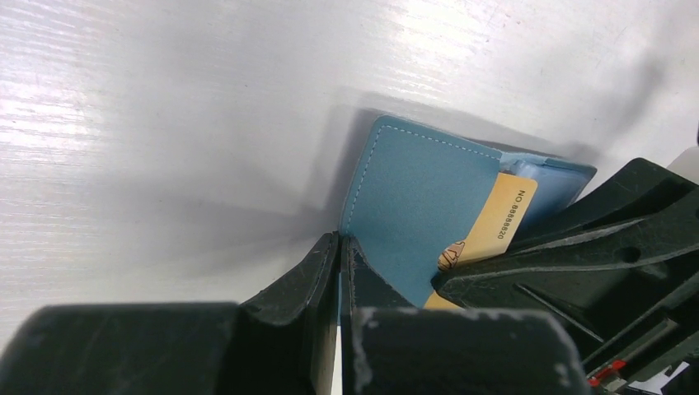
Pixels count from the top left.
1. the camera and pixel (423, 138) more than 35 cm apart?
no
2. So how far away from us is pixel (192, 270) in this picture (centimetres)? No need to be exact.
14 cm
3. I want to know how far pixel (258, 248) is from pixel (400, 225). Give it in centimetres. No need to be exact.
6 cm
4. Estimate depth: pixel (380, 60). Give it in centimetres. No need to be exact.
13 cm
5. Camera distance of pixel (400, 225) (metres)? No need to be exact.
0.16 m
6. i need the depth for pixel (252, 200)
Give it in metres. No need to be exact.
0.14 m
